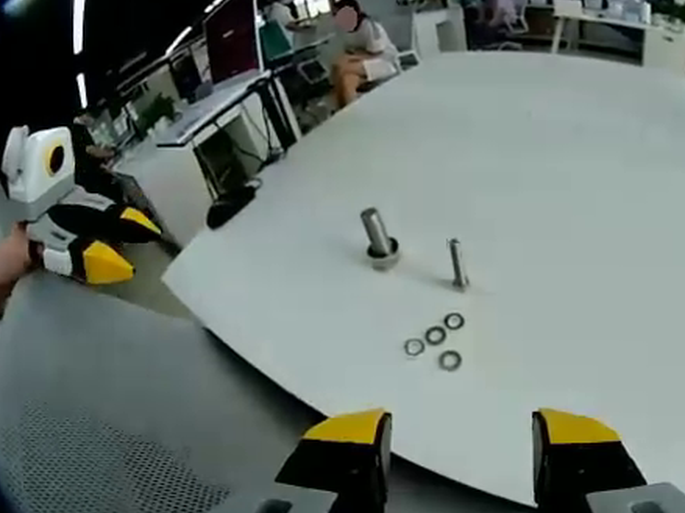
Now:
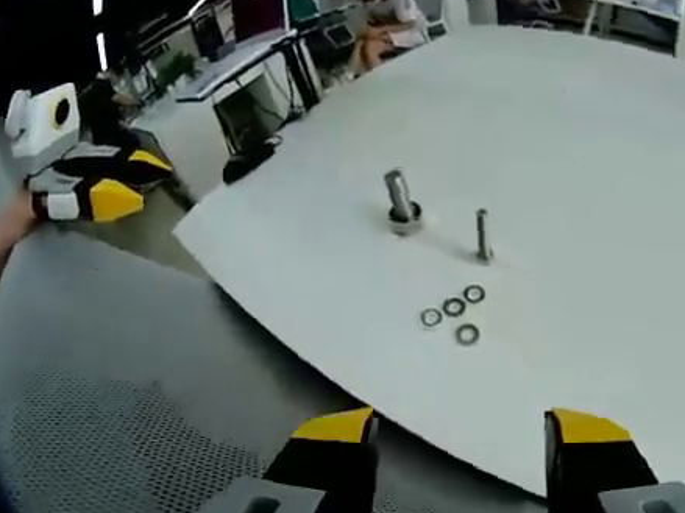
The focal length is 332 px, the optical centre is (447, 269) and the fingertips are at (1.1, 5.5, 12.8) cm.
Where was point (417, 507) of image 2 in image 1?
out of view
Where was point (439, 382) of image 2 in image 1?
[425, 408]
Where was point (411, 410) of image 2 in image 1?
[399, 437]
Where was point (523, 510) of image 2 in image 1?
out of view
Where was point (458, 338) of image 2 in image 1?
[441, 365]
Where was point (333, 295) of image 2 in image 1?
[317, 332]
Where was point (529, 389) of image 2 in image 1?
[513, 406]
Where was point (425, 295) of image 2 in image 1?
[406, 326]
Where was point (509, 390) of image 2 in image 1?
[493, 410]
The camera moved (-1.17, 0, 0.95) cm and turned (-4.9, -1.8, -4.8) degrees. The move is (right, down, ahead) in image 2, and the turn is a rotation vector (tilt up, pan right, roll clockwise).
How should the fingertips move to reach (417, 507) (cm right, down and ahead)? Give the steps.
Same point in image 1: out of view, so can't triangulate
Depth ≈ 17.8 cm
Right of the camera ≈ -2.0 cm
Down from the camera ≈ 15.8 cm
From the fingertips = (right, down, depth) − fingertips = (-2.0, 15.8, 17.8) − (1.1, 5.5, 12.8) = (-3.1, 10.3, 5.0) cm
If I closed now, would that point be between the fingertips? no
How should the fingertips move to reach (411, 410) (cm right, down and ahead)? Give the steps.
Same point in image 1: (399, 437)
Lens distortion: too large to triangulate
Depth ≈ 23.2 cm
Right of the camera ≈ -2.7 cm
Down from the camera ≈ 10.6 cm
From the fingertips = (right, down, depth) − fingertips = (-2.7, 10.6, 23.2) − (1.1, 5.5, 12.8) = (-3.8, 5.1, 10.4) cm
If I closed now, would that point be between the fingertips? no
